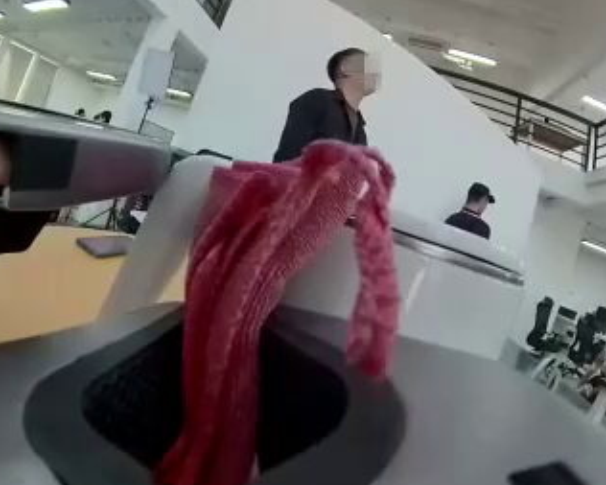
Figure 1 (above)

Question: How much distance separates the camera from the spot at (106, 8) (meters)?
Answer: 2.65m

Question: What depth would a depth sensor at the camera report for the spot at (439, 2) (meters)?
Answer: 5.69m

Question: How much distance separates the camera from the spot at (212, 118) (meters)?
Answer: 3.59m

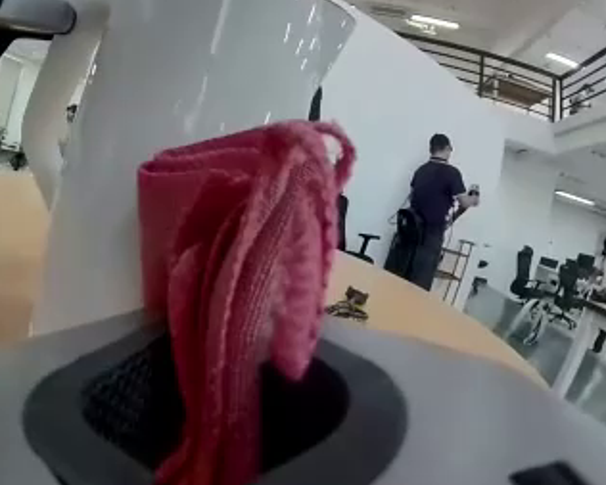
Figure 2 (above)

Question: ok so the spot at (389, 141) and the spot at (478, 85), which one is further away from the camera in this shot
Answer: the spot at (478, 85)

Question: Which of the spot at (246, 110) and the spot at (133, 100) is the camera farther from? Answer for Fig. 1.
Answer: the spot at (246, 110)

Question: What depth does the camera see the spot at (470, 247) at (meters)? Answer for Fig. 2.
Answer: 3.44m

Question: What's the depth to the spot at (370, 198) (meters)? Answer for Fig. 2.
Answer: 3.50m

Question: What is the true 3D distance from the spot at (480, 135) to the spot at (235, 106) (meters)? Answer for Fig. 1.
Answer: 3.13m

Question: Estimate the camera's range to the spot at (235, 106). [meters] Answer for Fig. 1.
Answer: 3.51m

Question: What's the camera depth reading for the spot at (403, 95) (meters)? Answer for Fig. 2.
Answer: 3.24m

